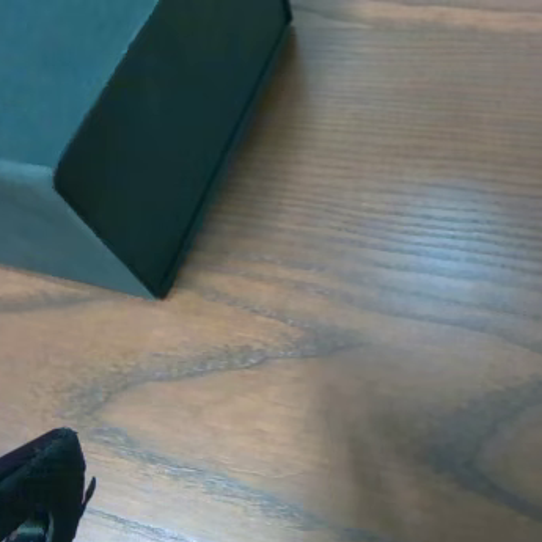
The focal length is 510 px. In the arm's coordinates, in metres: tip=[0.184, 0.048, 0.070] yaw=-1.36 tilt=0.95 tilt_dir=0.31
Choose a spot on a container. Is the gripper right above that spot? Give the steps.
Container: at (32, 110)
Spot straight below the gripper: (358, 510)
Error right in the image ≈ -0.092 m
Error up in the image ≈ 0.106 m
Image right, in the arm's axes = (cos(yaw), sin(yaw)) = (cos(-1.36), sin(-1.36)) = (0.209, -0.978)
Image up, in the arm's axes = (-sin(yaw), cos(yaw)) = (0.978, 0.209)
Move = error right × image right + error up × image up = -0.092 × (0.209, -0.978) + 0.106 × (0.978, 0.209) = (0.084, 0.112) m
Goal = tip + move = (0.184, 0.048) + (0.084, 0.112) = (0.268, 0.160) m
Length of the move = √(0.084² + 0.112²) = 0.140 m
Lined up (within 0.02 m)? 0.140 ≥ 0.02, so no
